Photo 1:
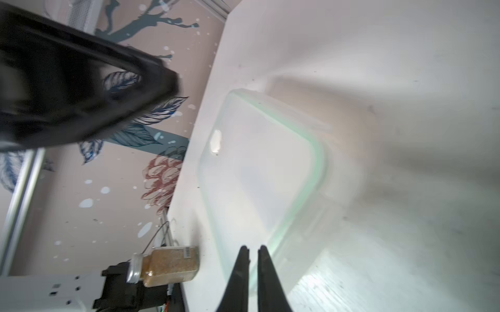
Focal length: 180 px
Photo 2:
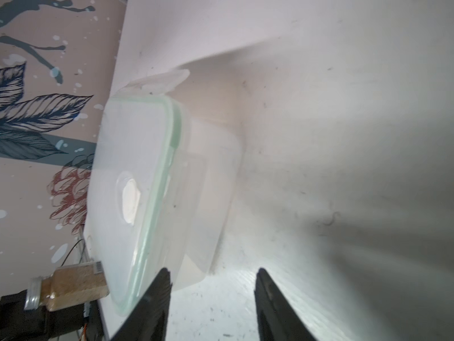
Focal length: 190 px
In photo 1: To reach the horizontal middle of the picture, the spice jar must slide right.
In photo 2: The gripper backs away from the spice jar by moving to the right.
